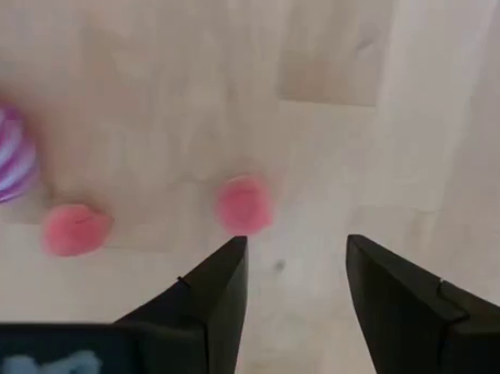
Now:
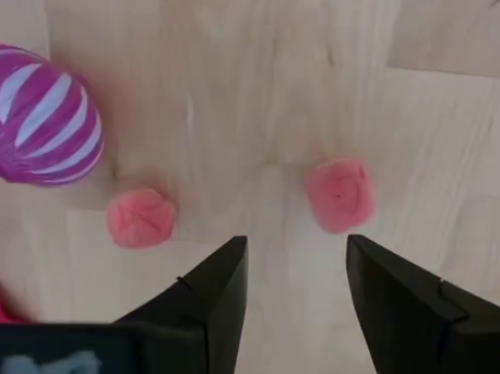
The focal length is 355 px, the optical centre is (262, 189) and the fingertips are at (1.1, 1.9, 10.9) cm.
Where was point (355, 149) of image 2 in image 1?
[258, 167]
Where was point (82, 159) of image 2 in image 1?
[16, 181]
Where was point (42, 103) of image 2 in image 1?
out of view
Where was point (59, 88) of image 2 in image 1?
out of view
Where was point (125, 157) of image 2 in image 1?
[59, 178]
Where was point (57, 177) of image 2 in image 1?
out of view
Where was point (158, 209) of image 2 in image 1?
[90, 222]
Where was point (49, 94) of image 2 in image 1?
out of view
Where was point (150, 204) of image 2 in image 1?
[81, 218]
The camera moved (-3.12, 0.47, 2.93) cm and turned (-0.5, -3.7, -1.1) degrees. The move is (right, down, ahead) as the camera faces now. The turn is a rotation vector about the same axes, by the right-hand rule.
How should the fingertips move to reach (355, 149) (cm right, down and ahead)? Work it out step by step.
In image 1: (258, 167)
Lens distortion: small
Corrected for the turn = (258, 167) rotated by (0.5, 3.7, 1.1) degrees = (281, 164)
Shift in x = 281 - 355 = -74 px
Pixels from centre = 281 - 262 = 19 px
Depth = (focal length * move right - pixels from centre * move ahead) / shift = (355 * (-3.12) - 19 * 2.93) / (-74) = (-1107.6 - 55.67) / (-74) = -1163.27 / (-74) = 15.7 cm
Right of the camera = (x - centre x) * depth / focal length = (355 - 262) * 15.7 / 355 = 4.1 cm
Down from the camera = (y - centre y) * depth / focal length = (149 - 189) * 15.7 / 355 = -1.8 cm
Offset = (right, down, depth) - fingertips = (4.1, -1.8, 15.7) - (1.1, 1.9, 10.9) = (3.0, -3.7, 4.8) cm
Between the fingers? no
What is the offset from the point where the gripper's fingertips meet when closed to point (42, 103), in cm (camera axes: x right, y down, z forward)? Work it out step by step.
In image 1: out of view, so can't triangulate
Depth by eye ≈ 11.2 cm
Right of the camera = (x - centre x) * depth / focal length = (42 - 262) * 11.2 / 355 = -6.9 cm
Down from the camera = (y - centre y) * depth / focal length = (103 - 189) * 11.2 / 355 = -2.7 cm
Offset = (right, down, depth) - fingertips = (-6.9, -2.7, 11.2) - (1.1, 1.9, 10.9) = (-8.0, -4.6, 0.3) cm
Between the fingers? no
